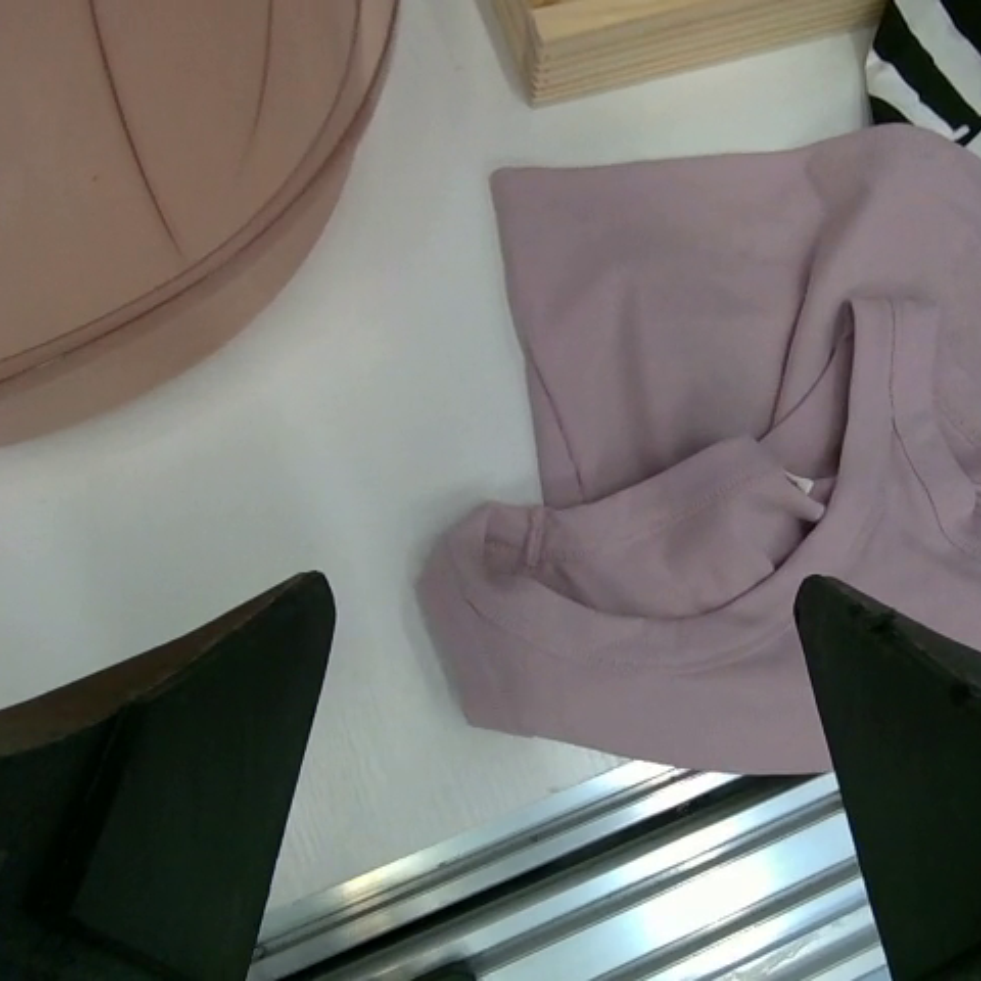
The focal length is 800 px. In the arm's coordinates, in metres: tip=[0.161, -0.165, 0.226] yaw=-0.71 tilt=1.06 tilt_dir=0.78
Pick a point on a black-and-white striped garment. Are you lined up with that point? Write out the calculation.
Black-and-white striped garment: pixel (949, 62)
Going straight down, the gripper lands at: (512, 626)
Error right in the picture ≈ 0.222 m
Error up in the picture ≈ 0.298 m
Picture right, in the arm's axes = (cos(yaw), sin(yaw)) = (cos(-0.71), sin(-0.71)) = (0.758, -0.652)
Picture up, in the arm's axes = (-sin(yaw), cos(yaw)) = (0.652, 0.758)
Move = error right × picture right + error up × picture up = 0.222 × (0.758, -0.652) + 0.298 × (0.652, 0.758) = (0.363, 0.081) m
New position = tip + move = (0.161, -0.165) + (0.363, 0.081) = (0.524, -0.084) m
Length of the move = √(0.363² + 0.081²) = 0.372 m
Lined up (within 0.02 m)? 0.372 ≥ 0.02, so no
